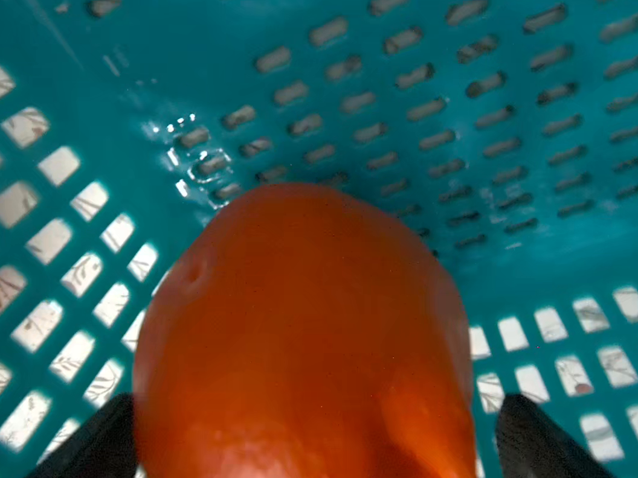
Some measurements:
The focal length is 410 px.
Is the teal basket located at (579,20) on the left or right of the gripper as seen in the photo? right
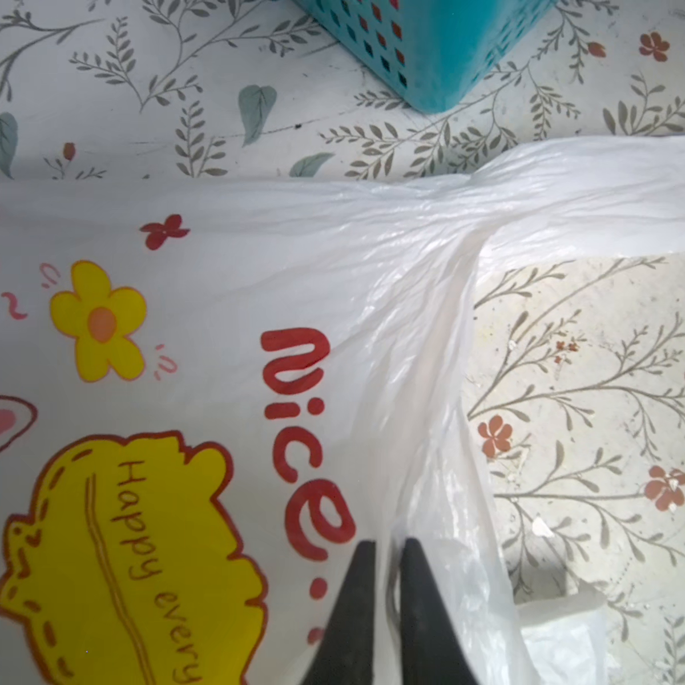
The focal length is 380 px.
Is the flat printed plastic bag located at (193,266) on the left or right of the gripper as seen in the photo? left
